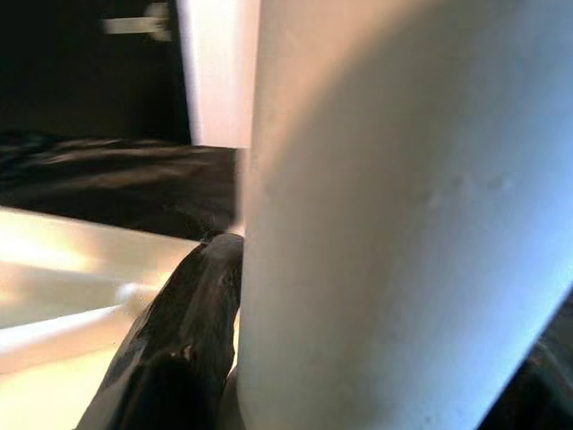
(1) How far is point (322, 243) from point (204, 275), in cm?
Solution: 2.6cm.
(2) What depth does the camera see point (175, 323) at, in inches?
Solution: 2.4in.
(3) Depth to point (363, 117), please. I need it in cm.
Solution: 5.1cm.
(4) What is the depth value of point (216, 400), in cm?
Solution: 6.3cm.
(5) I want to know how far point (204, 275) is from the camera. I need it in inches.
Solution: 2.8in.
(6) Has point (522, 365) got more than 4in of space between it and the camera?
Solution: No.
